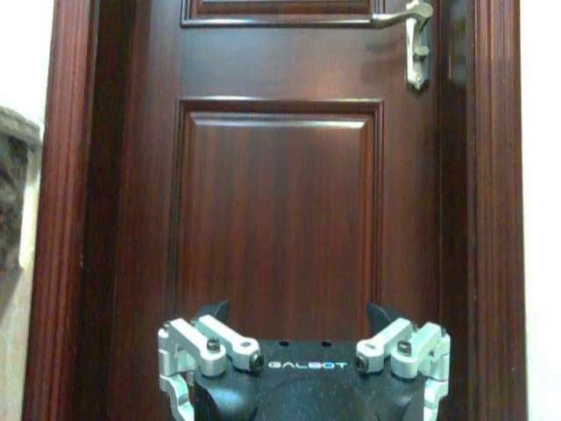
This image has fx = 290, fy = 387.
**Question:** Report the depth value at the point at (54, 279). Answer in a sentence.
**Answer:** The point at (54, 279) is at a depth of 50.7 cm.

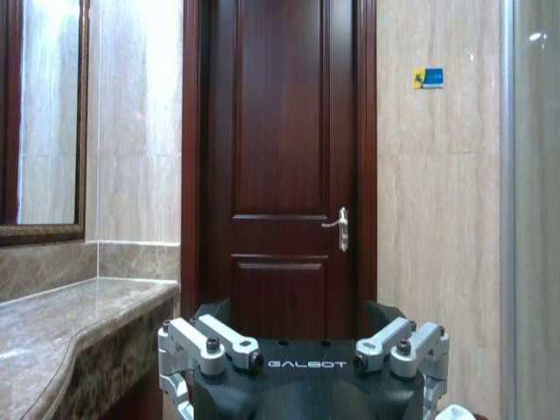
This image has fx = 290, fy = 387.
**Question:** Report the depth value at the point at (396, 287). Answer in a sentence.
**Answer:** The point at (396, 287) is at a depth of 120.3 cm.

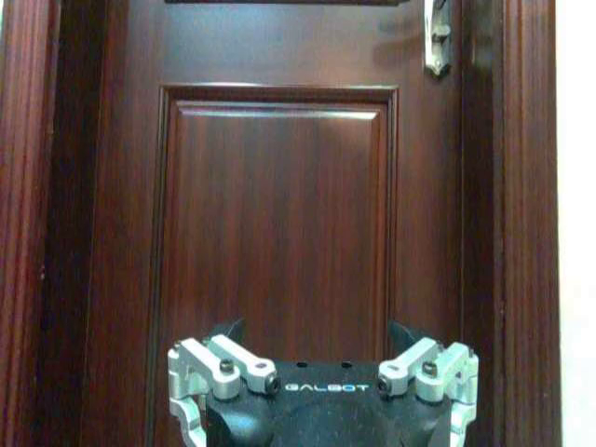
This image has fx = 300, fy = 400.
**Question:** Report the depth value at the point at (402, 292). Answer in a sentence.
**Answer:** The point at (402, 292) is at a depth of 55.0 cm.

